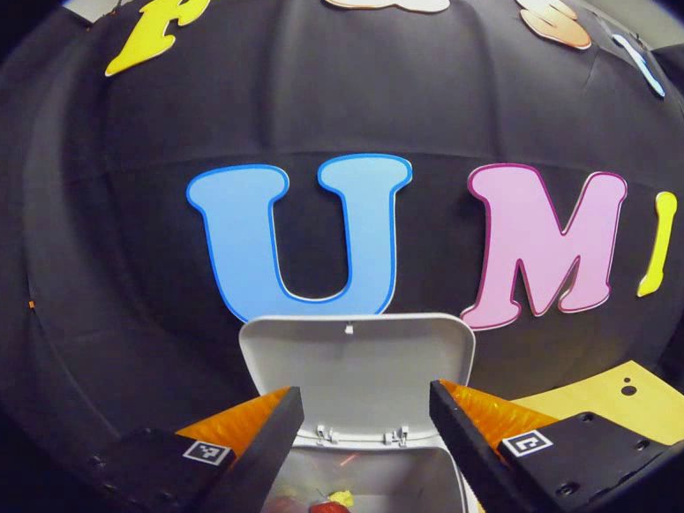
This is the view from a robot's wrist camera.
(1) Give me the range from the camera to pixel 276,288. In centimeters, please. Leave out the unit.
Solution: 43
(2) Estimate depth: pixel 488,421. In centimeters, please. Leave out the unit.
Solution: 8
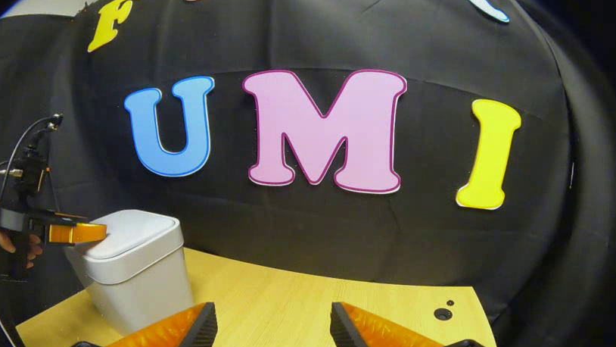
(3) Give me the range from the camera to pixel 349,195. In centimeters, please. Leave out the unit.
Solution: 59
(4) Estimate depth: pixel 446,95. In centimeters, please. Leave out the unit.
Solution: 48
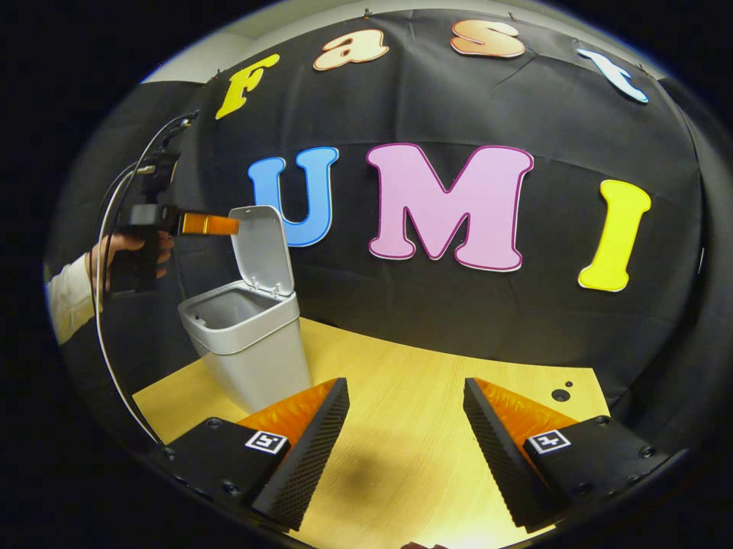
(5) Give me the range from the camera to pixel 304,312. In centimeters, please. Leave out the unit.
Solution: 87
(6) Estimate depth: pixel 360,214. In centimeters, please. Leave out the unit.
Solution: 61
